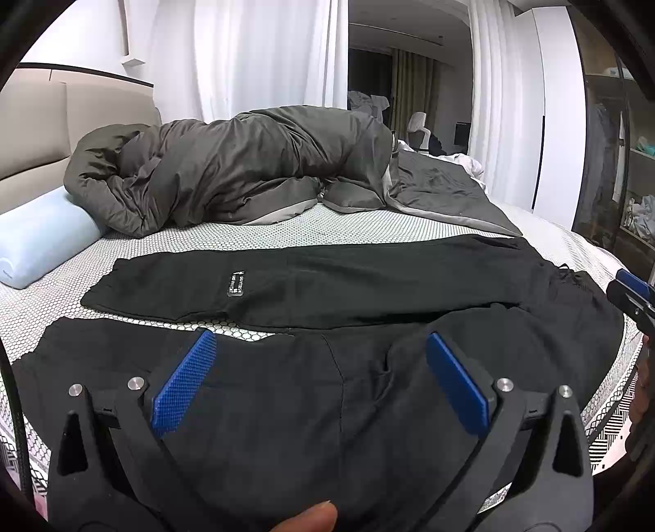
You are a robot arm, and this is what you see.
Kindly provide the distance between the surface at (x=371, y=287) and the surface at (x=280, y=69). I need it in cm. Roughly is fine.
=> Around 200 cm.
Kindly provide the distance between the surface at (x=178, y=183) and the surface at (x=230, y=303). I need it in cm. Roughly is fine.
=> Around 44 cm.
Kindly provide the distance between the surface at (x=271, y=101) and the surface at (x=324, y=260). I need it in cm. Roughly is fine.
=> Around 183 cm.
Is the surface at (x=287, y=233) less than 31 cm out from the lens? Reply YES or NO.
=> NO
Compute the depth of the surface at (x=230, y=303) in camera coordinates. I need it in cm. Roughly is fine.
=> It's roughly 32 cm from the lens.
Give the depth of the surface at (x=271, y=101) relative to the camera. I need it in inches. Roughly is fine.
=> I'd estimate 67 in.
